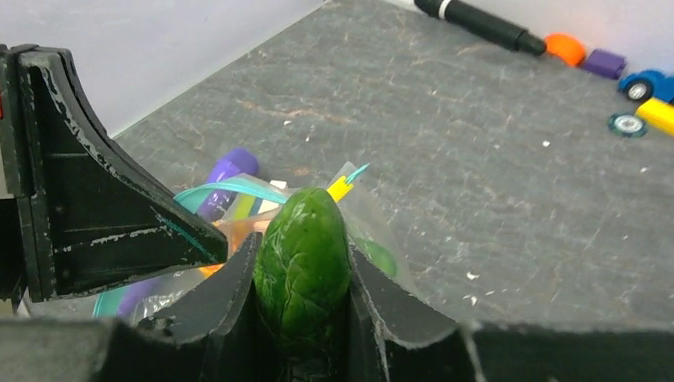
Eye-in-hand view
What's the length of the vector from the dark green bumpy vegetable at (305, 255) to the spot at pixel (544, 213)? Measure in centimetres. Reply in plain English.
distance from the dark green bumpy vegetable at (305, 255) to the spot at pixel (544, 213) is roughly 43.4 centimeters
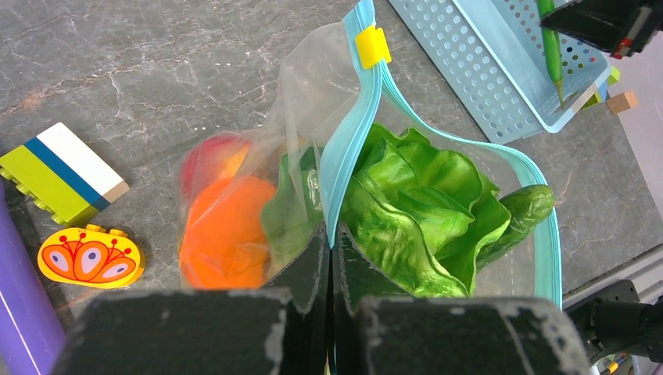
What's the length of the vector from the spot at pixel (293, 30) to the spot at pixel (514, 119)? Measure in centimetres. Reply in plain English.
distance from the spot at pixel (293, 30) to the spot at pixel (514, 119) is roughly 28.9 centimeters
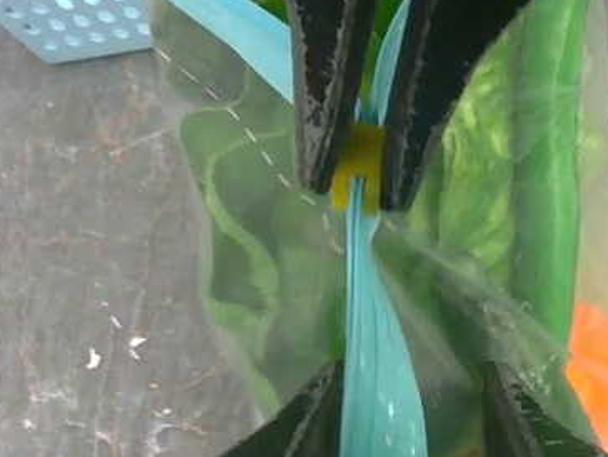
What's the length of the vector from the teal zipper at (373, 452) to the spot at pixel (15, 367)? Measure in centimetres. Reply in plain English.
distance from the teal zipper at (373, 452) to the spot at pixel (15, 367) is roughly 34.4 centimeters
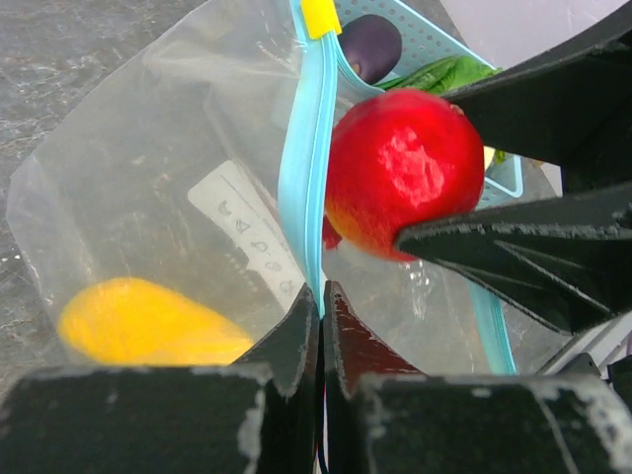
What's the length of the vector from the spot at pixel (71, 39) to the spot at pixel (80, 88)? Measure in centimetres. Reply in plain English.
distance from the spot at pixel (71, 39) to the spot at pixel (80, 88) is roughly 5.4 centimeters
